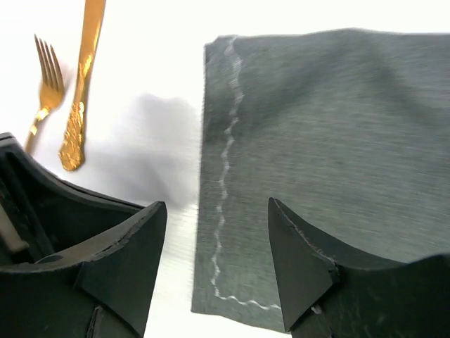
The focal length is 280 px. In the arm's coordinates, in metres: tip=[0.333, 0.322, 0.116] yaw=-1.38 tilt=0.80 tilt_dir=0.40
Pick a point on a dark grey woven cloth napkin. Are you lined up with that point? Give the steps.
Dark grey woven cloth napkin: at (328, 122)
Going straight down, the gripper lands at: (242, 184)
Offset right in the image ~ 0.067 m
Offset up in the image ~ 0.050 m
Image right, in the arm's axes = (cos(yaw), sin(yaw)) = (cos(-1.38), sin(-1.38)) = (0.190, -0.982)
Image up, in the arm's axes = (-sin(yaw), cos(yaw)) = (0.982, 0.190)
Move = offset right * image right + offset up * image up = 0.067 * (0.190, -0.982) + 0.050 * (0.982, 0.190) = (0.062, -0.056) m
Target = tip + move = (0.333, 0.322) + (0.062, -0.056) = (0.395, 0.266) m
Distance to move = sqrt(0.062**2 + (-0.056)**2) = 0.084 m
Lined up (within 0.02 m)? 0.084 >= 0.02, so no
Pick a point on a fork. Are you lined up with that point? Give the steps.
Fork: at (52, 91)
Going straight down, the gripper lands at: (242, 184)
Offset right in the image ~ -0.184 m
Offset up in the image ~ 0.086 m
Image right, in the arm's axes = (cos(yaw), sin(yaw)) = (cos(-1.38), sin(-1.38)) = (0.190, -0.982)
Image up, in the arm's axes = (-sin(yaw), cos(yaw)) = (0.982, 0.190)
Move = offset right * image right + offset up * image up = -0.184 * (0.190, -0.982) + 0.086 * (0.982, 0.190) = (0.049, 0.197) m
Target = tip + move = (0.333, 0.322) + (0.049, 0.197) = (0.382, 0.519) m
Distance to move = sqrt(0.049**2 + 0.197**2) = 0.203 m
Lined up (within 0.02 m)? 0.203 >= 0.02, so no
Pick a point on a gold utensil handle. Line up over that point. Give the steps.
Gold utensil handle: at (71, 154)
Going straight down, the gripper lands at: (242, 184)
Offset right in the image ~ -0.168 m
Offset up in the image ~ 0.026 m
Image right, in the arm's axes = (cos(yaw), sin(yaw)) = (cos(-1.38), sin(-1.38)) = (0.190, -0.982)
Image up, in the arm's axes = (-sin(yaw), cos(yaw)) = (0.982, 0.190)
Move = offset right * image right + offset up * image up = -0.168 * (0.190, -0.982) + 0.026 * (0.982, 0.190) = (-0.006, 0.170) m
Target = tip + move = (0.333, 0.322) + (-0.006, 0.170) = (0.327, 0.492) m
Distance to move = sqrt((-0.006)**2 + 0.170**2) = 0.170 m
Lined up before moving (within 0.02 m)? 0.170 >= 0.02, so no
